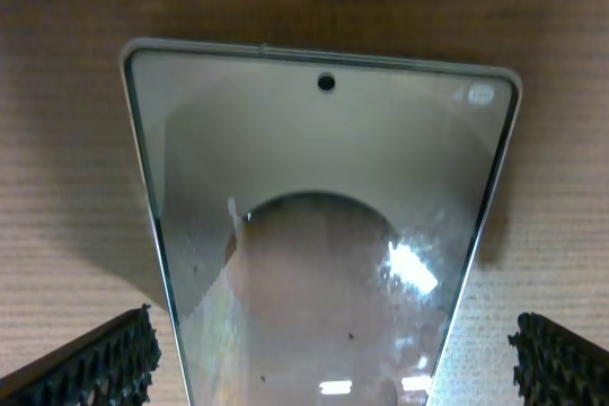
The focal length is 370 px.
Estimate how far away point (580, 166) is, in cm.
9.3
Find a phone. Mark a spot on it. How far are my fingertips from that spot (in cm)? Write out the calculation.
Where the fingertips would meet: at (341, 333), depth ~ 9.5 cm
Phone: at (321, 153), depth ~ 8.1 cm
Forward = object depth - fingertip depth = 8.1 - 9.5 = -1.4 cm
Right of the fingertips ~ -0.4 cm
Down from the fingertips ~ -4.5 cm
Total distance = sqrt(forward**2 + right**2 + down**2) = sqrt((-1.4)**2 + (-0.4)**2 + (-4.5)**2) = 4.7 cm
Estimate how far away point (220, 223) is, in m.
0.088
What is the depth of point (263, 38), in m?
0.075
